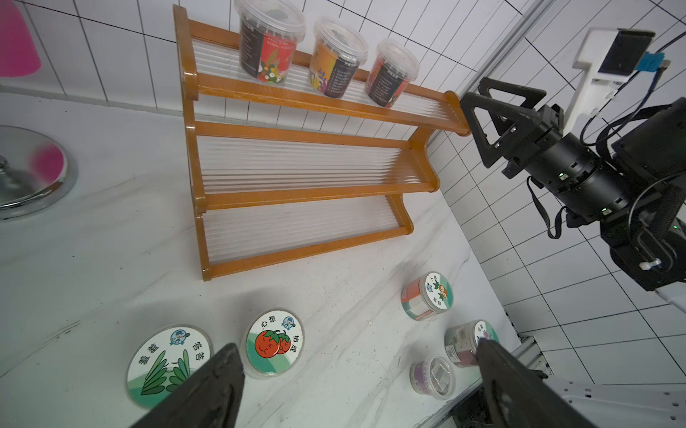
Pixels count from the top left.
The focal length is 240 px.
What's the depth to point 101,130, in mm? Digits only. 439
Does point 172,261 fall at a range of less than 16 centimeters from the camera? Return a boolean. False
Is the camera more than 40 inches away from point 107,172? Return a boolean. False
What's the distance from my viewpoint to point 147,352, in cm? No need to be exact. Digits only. 27
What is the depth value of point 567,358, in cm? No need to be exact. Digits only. 65
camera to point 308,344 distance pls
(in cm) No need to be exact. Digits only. 43
